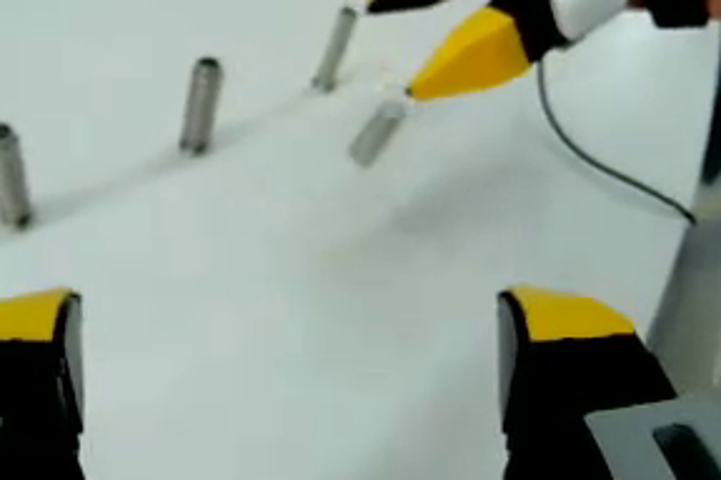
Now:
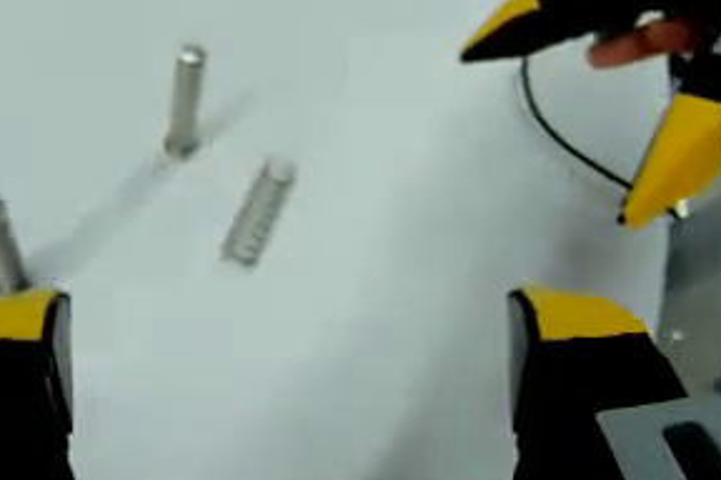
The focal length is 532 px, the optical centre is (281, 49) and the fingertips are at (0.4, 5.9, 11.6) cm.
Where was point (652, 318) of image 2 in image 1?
[644, 320]
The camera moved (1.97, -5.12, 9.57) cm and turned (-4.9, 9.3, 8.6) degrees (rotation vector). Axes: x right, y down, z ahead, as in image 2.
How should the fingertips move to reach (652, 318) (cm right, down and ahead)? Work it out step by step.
Same point in image 1: (644, 320)
Lens distortion: too large to triangulate
Depth by eye: about 20.5 cm
Right of the camera: about 19.7 cm
Down from the camera: about 14.3 cm
From the fingertips = (right, down, depth) - fingertips = (19.7, 14.3, 20.5) - (0.4, 5.9, 11.6) = (19.3, 8.4, 8.9) cm
If I closed now, would that point be between the fingertips? no
